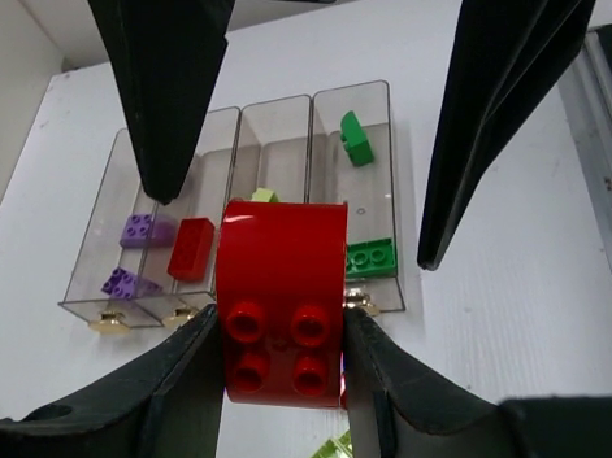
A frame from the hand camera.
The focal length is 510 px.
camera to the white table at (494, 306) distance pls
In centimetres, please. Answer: 42.1 cm
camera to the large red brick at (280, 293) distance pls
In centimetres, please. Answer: 12.7 cm
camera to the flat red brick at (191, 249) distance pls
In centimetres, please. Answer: 51.6 cm
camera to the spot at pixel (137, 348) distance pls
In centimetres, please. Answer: 49.8 cm
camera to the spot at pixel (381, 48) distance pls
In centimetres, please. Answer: 62.9 cm
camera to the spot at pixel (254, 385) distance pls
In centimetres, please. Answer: 13.5 cm
